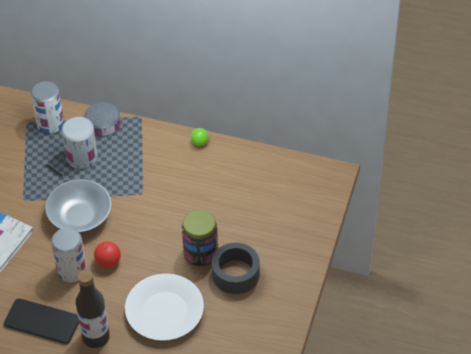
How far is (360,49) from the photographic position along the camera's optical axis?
11.065ft

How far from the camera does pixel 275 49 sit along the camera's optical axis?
3.46 meters

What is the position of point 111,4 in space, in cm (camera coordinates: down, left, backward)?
(-44.0, 31.6, -351.2)

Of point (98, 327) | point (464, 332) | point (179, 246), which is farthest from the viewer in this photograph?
point (464, 332)

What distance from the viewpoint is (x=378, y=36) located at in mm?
3322

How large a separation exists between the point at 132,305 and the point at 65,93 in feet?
3.36

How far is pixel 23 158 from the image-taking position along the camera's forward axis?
3281mm

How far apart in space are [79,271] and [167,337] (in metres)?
0.26

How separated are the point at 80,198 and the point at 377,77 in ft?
2.65

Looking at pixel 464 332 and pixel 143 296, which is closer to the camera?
pixel 143 296

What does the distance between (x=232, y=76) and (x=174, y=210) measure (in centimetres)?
54.9

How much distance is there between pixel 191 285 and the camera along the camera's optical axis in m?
3.03

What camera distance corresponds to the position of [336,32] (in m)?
3.35

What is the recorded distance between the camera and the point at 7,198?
3.21 metres

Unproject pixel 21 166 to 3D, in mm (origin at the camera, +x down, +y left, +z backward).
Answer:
(-25, 507, -3267)

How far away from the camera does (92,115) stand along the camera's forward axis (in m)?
3.32

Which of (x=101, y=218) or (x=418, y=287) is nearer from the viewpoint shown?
(x=101, y=218)

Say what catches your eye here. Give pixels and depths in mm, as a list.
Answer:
- phone [42, 321]: 2989 mm
- plate [164, 307]: 3012 mm
